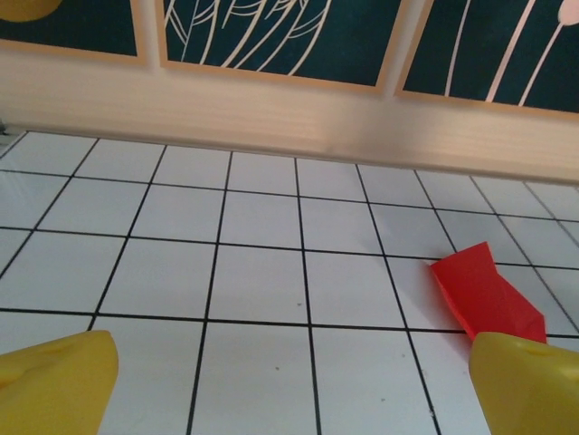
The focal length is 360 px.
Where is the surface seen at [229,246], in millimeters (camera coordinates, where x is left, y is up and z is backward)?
(67, -31, -410)

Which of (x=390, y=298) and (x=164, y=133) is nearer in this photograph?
(x=390, y=298)

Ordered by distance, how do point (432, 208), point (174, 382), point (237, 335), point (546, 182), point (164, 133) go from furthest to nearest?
point (546, 182), point (164, 133), point (432, 208), point (237, 335), point (174, 382)

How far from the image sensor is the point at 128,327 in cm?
32.0

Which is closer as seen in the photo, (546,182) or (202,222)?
(202,222)

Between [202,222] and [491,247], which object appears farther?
[491,247]

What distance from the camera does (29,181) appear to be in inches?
17.47

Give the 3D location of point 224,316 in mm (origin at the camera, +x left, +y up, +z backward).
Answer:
(60, -93, -342)

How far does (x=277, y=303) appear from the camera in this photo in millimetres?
361

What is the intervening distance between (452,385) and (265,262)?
217mm

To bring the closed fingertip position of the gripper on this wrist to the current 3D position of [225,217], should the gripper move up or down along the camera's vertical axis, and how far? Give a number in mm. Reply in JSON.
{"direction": "up", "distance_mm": 37}

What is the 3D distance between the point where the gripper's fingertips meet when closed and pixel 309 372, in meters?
0.24

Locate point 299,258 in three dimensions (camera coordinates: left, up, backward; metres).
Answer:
(-0.014, -0.045, -0.410)

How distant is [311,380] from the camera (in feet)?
1.01

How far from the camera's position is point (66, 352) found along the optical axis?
77 millimetres

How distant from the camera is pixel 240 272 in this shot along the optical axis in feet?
1.26

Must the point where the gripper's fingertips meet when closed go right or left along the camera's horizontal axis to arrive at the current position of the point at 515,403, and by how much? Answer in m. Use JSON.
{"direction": "right", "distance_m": 0.049}

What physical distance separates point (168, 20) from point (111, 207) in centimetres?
25.9

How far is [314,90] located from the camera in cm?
53.8

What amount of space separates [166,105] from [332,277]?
0.36m

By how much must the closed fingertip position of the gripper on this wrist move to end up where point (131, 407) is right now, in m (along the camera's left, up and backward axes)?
(0.121, -0.110, -0.178)

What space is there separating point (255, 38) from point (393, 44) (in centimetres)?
19.5

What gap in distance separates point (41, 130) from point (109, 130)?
0.10 m

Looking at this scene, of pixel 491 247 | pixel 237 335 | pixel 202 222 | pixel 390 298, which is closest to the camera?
pixel 237 335

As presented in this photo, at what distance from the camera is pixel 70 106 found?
537mm

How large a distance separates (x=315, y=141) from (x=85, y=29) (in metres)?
0.36

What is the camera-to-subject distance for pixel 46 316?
1.037ft
